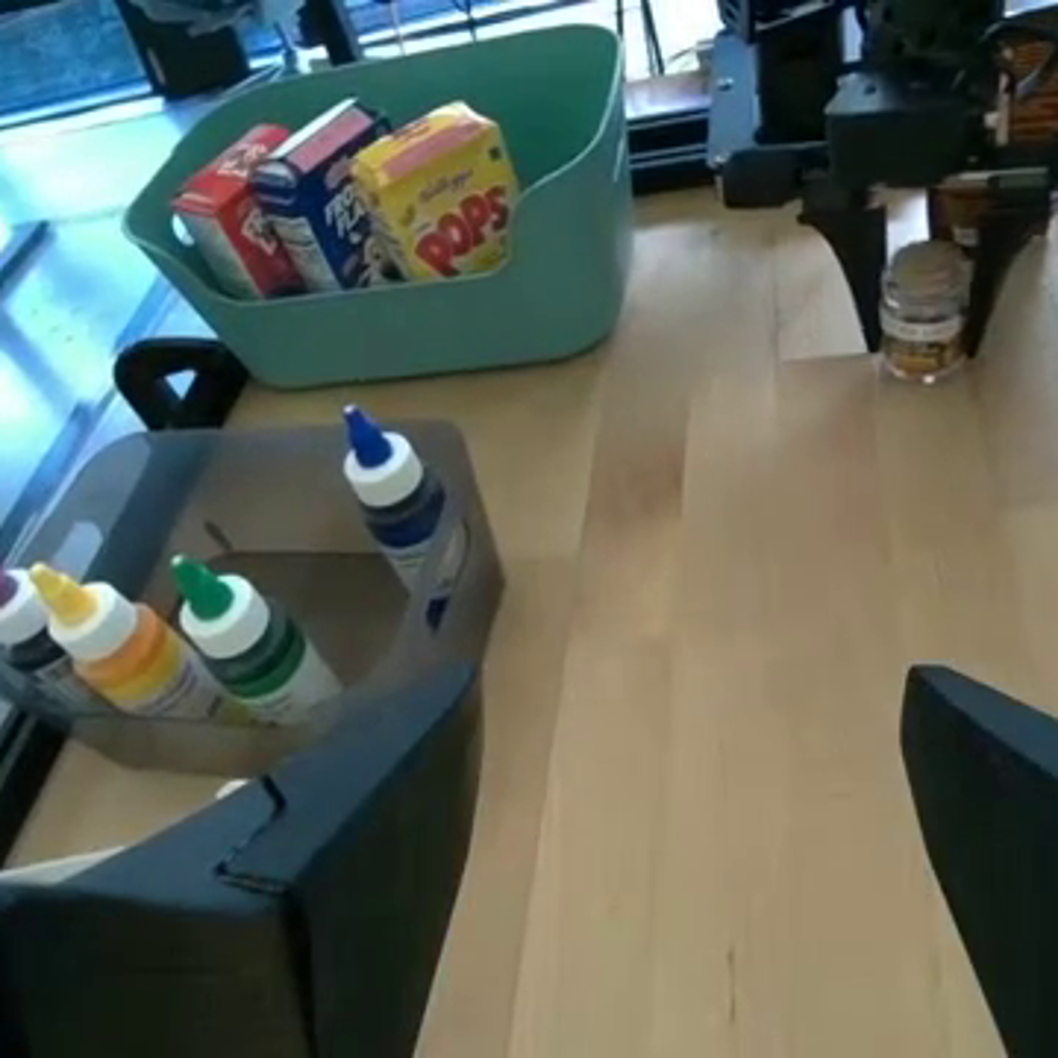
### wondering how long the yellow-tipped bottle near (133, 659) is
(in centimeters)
About 8.5 cm.

